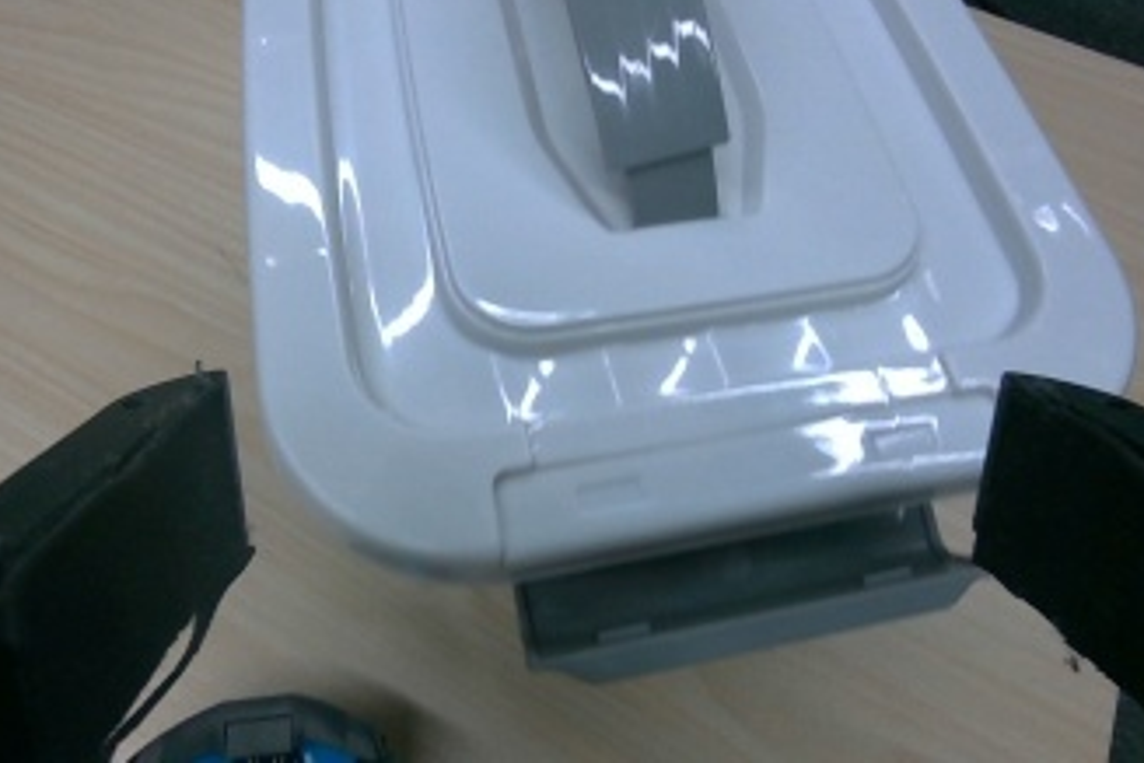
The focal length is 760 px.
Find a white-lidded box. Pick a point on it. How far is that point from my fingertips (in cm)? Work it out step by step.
Where the fingertips would meet: at (601, 386), depth: about 11.2 cm
White-lidded box: at (641, 253), depth: about 15.1 cm
Ahead = object depth - fingertip depth = 15.1 - 11.2 = 3.9 cm
Right of the fingertips: about 1.1 cm
Down from the fingertips: about -2.4 cm
Straight-line distance = sqrt(ahead^2 + right^2 + down^2) = sqrt(3.9^2 + 1.1^2 + (-2.4)^2) = 4.7 cm
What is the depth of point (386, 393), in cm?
14.0
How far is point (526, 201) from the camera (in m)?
0.156
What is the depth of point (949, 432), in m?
0.136
